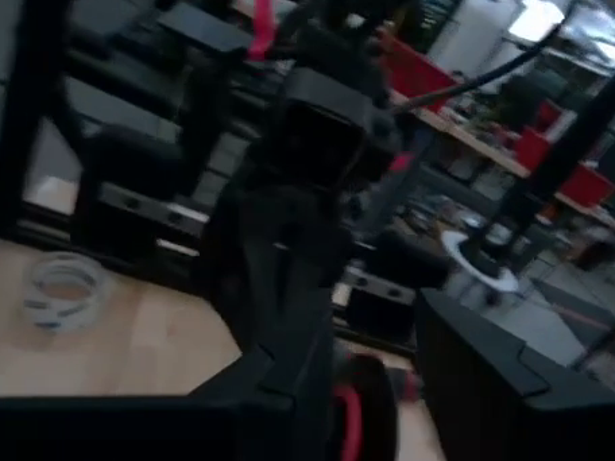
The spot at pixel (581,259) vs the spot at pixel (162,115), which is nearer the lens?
The spot at pixel (162,115).

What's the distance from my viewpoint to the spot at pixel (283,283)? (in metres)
0.19 m.

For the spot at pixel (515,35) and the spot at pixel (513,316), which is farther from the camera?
The spot at pixel (515,35).

